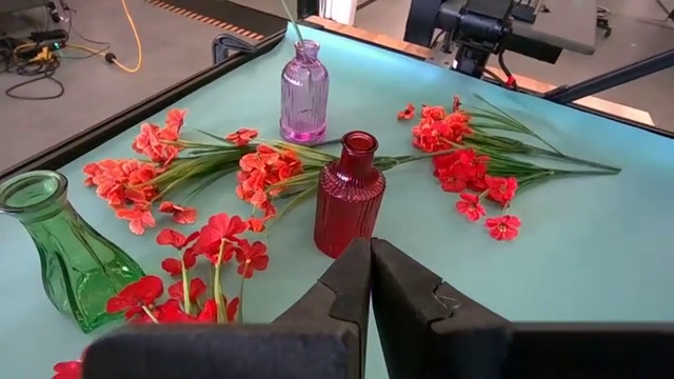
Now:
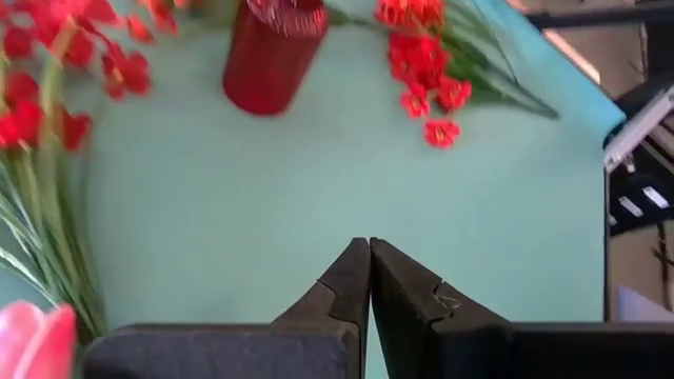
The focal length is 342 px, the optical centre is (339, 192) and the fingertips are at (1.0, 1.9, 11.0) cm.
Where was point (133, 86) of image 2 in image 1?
[258, 266]
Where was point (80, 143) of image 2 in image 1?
[235, 316]
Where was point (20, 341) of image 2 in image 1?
out of view
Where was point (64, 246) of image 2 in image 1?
out of view
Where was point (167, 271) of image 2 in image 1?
out of view
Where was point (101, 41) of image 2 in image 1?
[237, 242]
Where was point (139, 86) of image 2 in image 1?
[261, 264]
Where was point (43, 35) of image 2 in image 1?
[206, 252]
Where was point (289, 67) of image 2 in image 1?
[360, 220]
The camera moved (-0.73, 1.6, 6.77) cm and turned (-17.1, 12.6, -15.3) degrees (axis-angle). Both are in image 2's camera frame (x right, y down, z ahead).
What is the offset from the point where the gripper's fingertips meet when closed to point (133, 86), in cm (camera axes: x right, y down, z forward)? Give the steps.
Match in image 1: (258, 266)
Lens distortion: small
With the camera's turn undone = (258, 266) rotated by (17.1, -12.6, 15.3) degrees = (170, 129)
Parallax in y = 129 − 86 = 43 px
Pixels from centre = 129 − 192 = -63 px
Depth = (focal length × move down − pixels from centre × move ahead) ÷ parallax = (342 × 1.6 − (-63) × 6.77) ÷ 43 = (547.2 − (-426.51)) ÷ 43 = 973.71 ÷ 43 = 22.6 cm
Right of the camera ≈ -13.8 cm
Down from the camera ≈ -7.1 cm
Offset = (right, down, depth) − fingertips = (-13.8, -7.1, 22.6) − (1.0, 1.9, 11.0) = (-14.8, -9.0, 11.6) cm
Between the fingers? no
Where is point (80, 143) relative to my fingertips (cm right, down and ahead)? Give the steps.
Match in image 1: (235, 316)
Lens distortion: small
With the camera's turn undone = (235, 316) rotated by (17.1, -12.6, 15.3) degrees = (136, 173)
Parallax in x = 136 − 80 = 56 px
Pixels from centre = 136 − 339 = -203 px
Depth = (focal length × move right − pixels from centre × move ahead) ÷ parallax = (342 × (-0.73) − (-203) × 6.77) ÷ 56 = (-249.66 − (-1374.31)) ÷ 56 = 1124.65 ÷ 56 = 20.1 cm
Right of the camera ≈ -15.5 cm
Down from the camera ≈ -2.9 cm
Offset = (right, down, depth) − fingertips = (-15.5, -2.9, 20.1) − (1.0, 1.9, 11.0) = (-16.5, -4.8, 9.1) cm
Between the fingers? no
